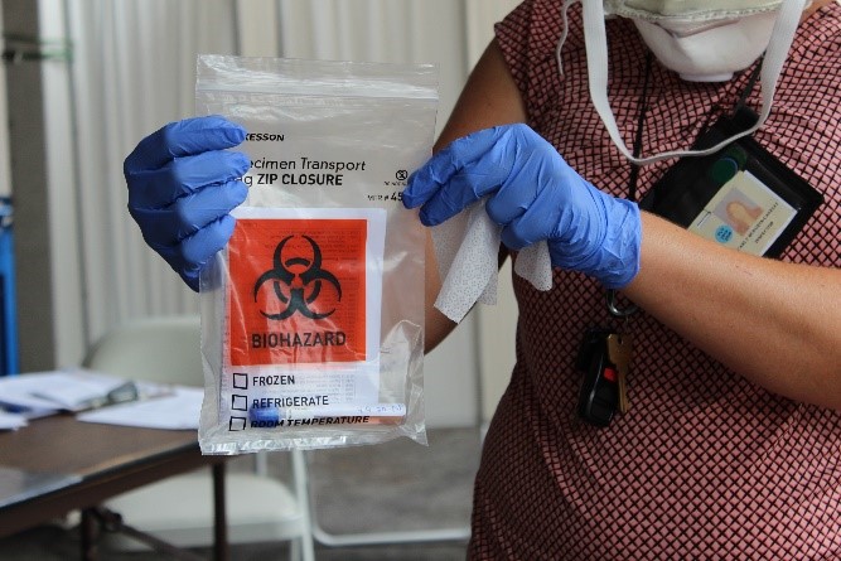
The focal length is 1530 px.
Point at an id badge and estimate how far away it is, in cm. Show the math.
Position in the image: (735, 193)
Edge pixels: (663, 175), (813, 212)
Size in pixels = √((813 − 663)² + (212 − 175)²) = 154 px
Real size ≈ 12.3 cm
Depth = focal length × real size / size in pixels = 1530 × 12.3 / 154 = 122.2 cm
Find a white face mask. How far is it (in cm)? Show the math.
Position in the image: (709, 46)
Edge pixels: (649, 48), (769, 40)
Size in pixels = √((769 − 649)² + (48 − 40)²) = 120 px
Real size ≈ 9.7 cm
Depth = focal length × real size / size in pixels = 1530 × 9.7 / 120 = 123.7 cm
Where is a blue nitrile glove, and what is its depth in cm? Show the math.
Position in the image: (532, 202)
Edge pixels: (431, 159), (638, 250)
Size in pixels = √((638 − 431)² + (250 − 159)²) = 226 px
Real size ≈ 16.5 cm
Depth = focal length × real size / size in pixels = 1530 × 16.5 / 226 = 111.7 cm
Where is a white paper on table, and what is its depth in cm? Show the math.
Position in the image: (154, 411)
Edge pixels: (77, 419), (201, 406)
Size in pixels = √((201 − 77)² + (419 − 406)²) = 125 px
Real size ≈ 16.0 cm
Depth = focal length × real size / size in pixels = 1530 × 16.0 / 125 = 195.8 cm
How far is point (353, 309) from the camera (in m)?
1.107
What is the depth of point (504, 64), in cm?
136.9
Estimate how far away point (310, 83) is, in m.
1.090
